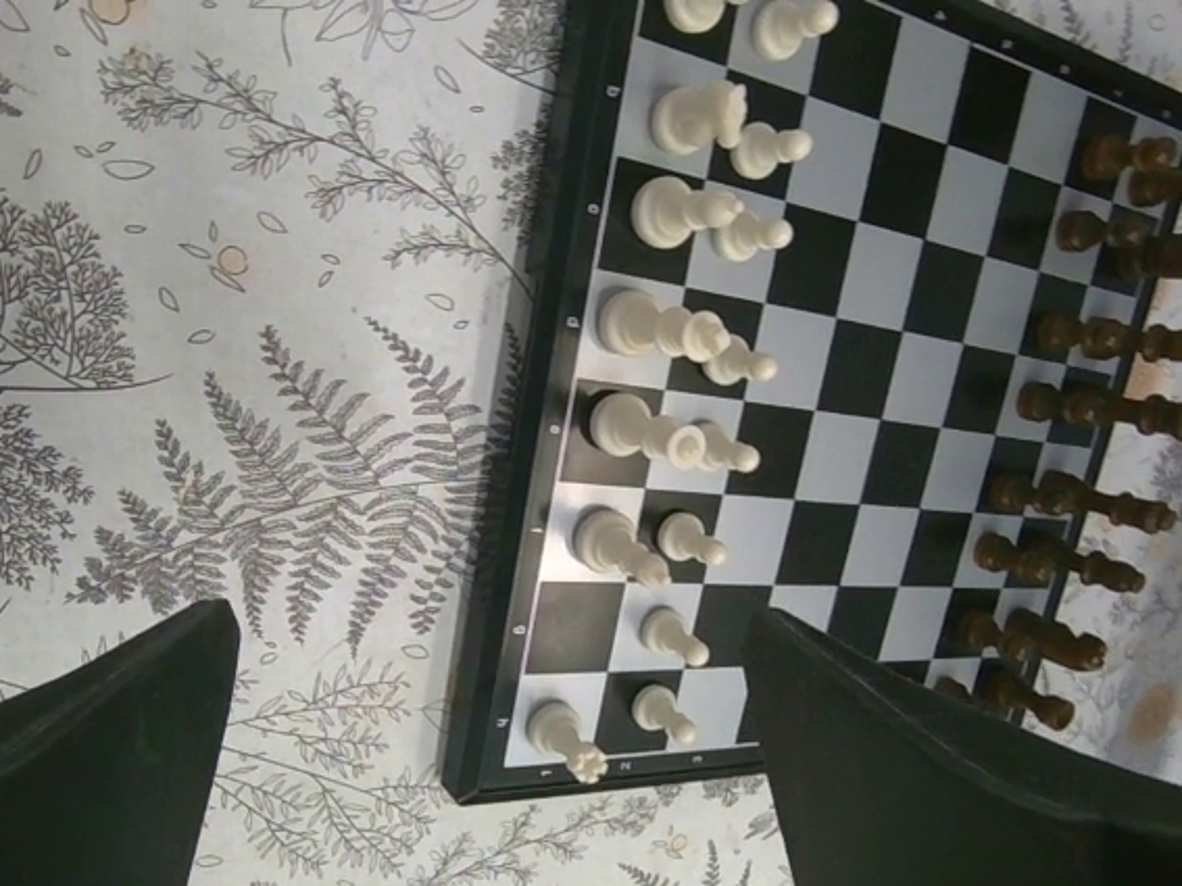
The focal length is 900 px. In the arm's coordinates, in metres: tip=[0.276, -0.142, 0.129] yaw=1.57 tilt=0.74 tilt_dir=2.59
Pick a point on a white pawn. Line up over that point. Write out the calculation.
White pawn: pixel (770, 146)
Going straight down, the gripper lands at: (313, 475)
Error right in the image ≈ 0.129 m
Error up in the image ≈ 0.093 m
Image right, in the arm's axes = (cos(yaw), sin(yaw)) = (cos(1.57), sin(1.57)) = (0.001, 1.000)
Image up, in the arm's axes = (-sin(yaw), cos(yaw)) = (-1.000, 0.001)
Move = error right · image right + error up · image up = 0.129 · (0.001, 1.000) + 0.093 · (-1.000, 0.001) = (-0.093, 0.129) m
New position = tip + move = (0.276, -0.142) + (-0.093, 0.129) = (0.183, -0.013) m
Length of the move = √((-0.093)² + 0.129²) = 0.159 m
Lined up already (within 0.02 m)? 0.159 ≥ 0.02, so no
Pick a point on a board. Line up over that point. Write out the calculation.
Board: pixel (947, 103)
Going straight down, the gripper lands at: (313, 475)
Error right in the image ≈ 0.212 m
Error up in the image ≈ 0.113 m
Image right, in the arm's axes = (cos(yaw), sin(yaw)) = (cos(1.57), sin(1.57)) = (0.001, 1.000)
Image up, in the arm's axes = (-sin(yaw), cos(yaw)) = (-1.000, 0.001)
Move = error right · image right + error up · image up = 0.212 · (0.001, 1.000) + 0.113 · (-1.000, 0.001) = (-0.113, 0.212) m
New position = tip + move = (0.276, -0.142) + (-0.113, 0.212) = (0.163, 0.070) m
Length of the move = √((-0.113)² + 0.212²) = 0.240 m
Lined up already (within 0.02 m)? 0.240 ≥ 0.02, so no
